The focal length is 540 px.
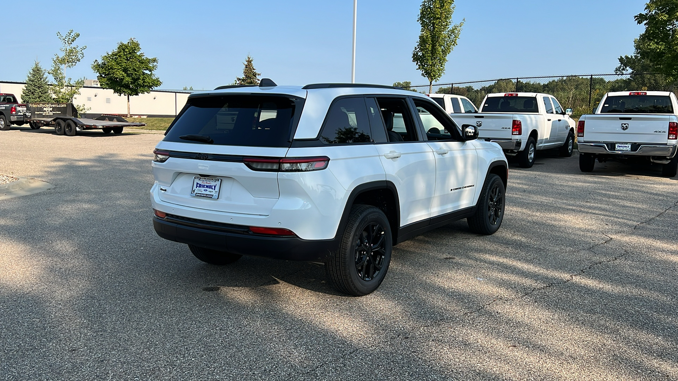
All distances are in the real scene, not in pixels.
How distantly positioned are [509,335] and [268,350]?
1.74m

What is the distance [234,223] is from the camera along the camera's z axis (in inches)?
163

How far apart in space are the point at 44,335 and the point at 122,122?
23.9m

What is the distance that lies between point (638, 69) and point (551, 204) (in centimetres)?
4678

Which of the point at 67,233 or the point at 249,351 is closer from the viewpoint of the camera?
the point at 249,351

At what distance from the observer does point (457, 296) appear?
15.5ft

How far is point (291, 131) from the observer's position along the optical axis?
13.4ft

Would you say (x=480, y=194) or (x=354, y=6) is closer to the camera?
(x=480, y=194)

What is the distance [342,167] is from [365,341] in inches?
52.7

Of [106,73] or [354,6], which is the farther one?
[106,73]

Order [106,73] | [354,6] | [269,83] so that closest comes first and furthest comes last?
[269,83], [354,6], [106,73]

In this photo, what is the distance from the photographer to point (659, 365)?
350 cm

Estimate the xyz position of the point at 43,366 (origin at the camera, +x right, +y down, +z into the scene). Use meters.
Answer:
(-1.85, 1.11, 3.38)

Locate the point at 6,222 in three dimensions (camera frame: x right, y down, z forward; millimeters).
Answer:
(-4568, 434, 7414)

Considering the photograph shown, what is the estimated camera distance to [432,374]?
11.0 feet

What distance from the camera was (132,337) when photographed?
3811 mm

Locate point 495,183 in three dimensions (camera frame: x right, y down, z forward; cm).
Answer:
(197, -8, 680)

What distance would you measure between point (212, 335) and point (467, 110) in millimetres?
14114

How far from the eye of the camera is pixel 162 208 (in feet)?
15.1

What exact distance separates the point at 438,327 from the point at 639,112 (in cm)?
1201

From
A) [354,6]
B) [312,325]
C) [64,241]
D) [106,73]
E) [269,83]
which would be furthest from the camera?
[106,73]

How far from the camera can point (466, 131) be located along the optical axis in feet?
19.9

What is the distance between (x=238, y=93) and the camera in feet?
14.4
